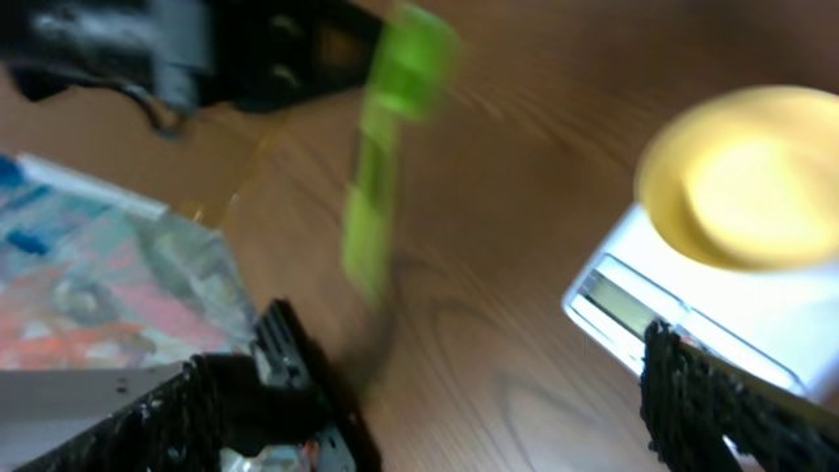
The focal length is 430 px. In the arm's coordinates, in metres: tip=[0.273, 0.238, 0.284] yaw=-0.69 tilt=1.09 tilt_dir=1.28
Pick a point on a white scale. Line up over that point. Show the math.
White scale: pixel (758, 316)
Where the gripper would land: (667, 450)
Gap right in the image ≈ 0.077 m
Gap up in the image ≈ 0.074 m
Image right, in the arm's axes = (cos(yaw), sin(yaw)) = (cos(-0.69), sin(-0.69)) = (0.771, -0.637)
Image up, in the arm's axes = (-sin(yaw), cos(yaw)) = (0.637, 0.771)
Move = gap right × image right + gap up × image up = 0.077 × (0.771, -0.637) + 0.074 × (0.637, 0.771) = (0.107, 0.008) m
Goal = tip + move = (0.273, 0.238) + (0.107, 0.008) = (0.380, 0.246) m
Length of the move = √(0.107² + 0.008²) = 0.107 m
Lined up to begin with (within 0.02 m)? 0.107 ≥ 0.02, so no
